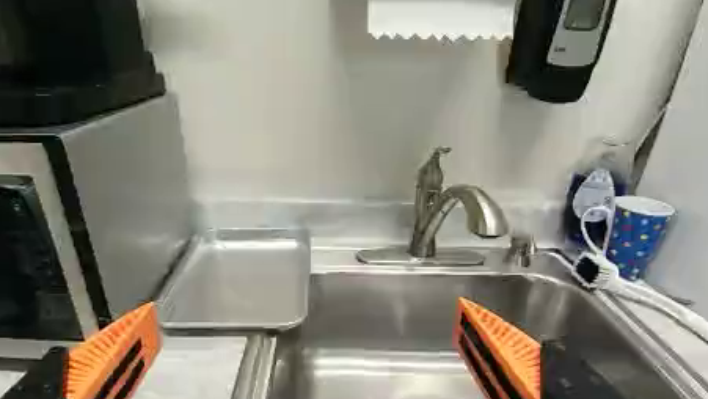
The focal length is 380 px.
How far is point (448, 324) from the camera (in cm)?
75.6
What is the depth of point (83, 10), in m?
0.45
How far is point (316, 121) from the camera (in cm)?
76.1
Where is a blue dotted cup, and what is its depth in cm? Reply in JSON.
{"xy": [639, 220], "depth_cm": 63.2}
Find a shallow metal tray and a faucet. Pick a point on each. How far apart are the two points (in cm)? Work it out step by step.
Shallow metal tray: pixel (242, 278), depth ≈ 72.3 cm
Faucet: pixel (434, 201), depth ≈ 69.0 cm
Difference in the image plane ≈ 38.6 cm
Depth difference = 72.3 - 69.0 = 3.3 cm
Straight-line distance = √(difference in the image plane² + depth difference²) = √(38.6² + 3.3²) = 38.7 cm
